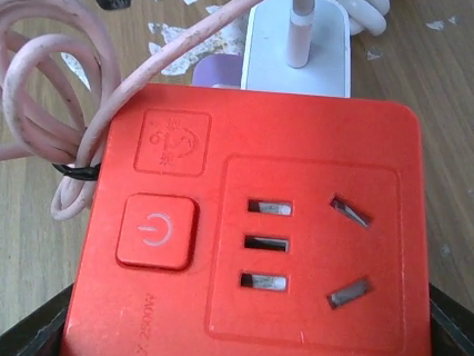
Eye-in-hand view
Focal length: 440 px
The left/right gap between the gripper fingers and the red square plastic socket block measures 0.001 meters right.
In the end effector frame, the vertical misalignment between the approach axis and the red square plastic socket block is 0.020 meters up.
